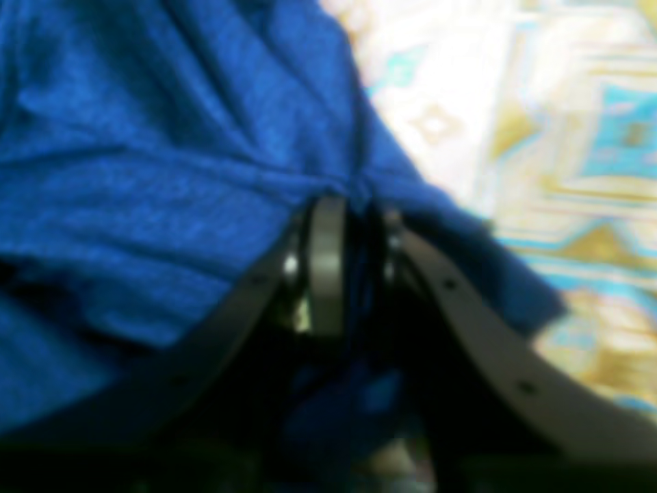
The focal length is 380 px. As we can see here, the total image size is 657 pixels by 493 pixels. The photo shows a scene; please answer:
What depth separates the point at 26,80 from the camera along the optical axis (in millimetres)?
126

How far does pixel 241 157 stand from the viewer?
4.77 inches

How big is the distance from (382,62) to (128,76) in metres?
0.081

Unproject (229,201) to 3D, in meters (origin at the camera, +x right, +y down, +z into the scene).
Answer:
(-0.032, -0.015, 0.124)

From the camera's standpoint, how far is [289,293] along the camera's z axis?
0.299 feet

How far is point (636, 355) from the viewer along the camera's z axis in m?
0.116

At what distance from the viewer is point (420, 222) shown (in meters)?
0.114

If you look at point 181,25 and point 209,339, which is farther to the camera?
point 181,25

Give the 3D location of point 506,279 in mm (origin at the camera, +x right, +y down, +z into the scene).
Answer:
(58, 11, 117)

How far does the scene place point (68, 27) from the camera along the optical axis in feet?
0.397

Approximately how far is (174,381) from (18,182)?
0.121 m

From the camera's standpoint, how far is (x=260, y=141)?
4.66 inches

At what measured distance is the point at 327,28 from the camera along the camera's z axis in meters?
0.116

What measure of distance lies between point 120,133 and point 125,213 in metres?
0.026

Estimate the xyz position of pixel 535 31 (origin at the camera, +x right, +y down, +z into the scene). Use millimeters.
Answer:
(63, -66, 111)

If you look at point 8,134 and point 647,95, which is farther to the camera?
point 8,134

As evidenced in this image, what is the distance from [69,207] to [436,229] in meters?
0.123

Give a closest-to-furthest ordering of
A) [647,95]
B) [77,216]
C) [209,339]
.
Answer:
1. [209,339]
2. [647,95]
3. [77,216]

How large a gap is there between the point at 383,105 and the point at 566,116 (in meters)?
0.057

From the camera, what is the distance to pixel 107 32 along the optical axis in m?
0.121

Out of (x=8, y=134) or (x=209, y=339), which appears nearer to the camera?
(x=209, y=339)

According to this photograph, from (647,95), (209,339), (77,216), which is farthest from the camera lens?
(77,216)

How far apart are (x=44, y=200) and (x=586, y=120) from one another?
0.588 feet
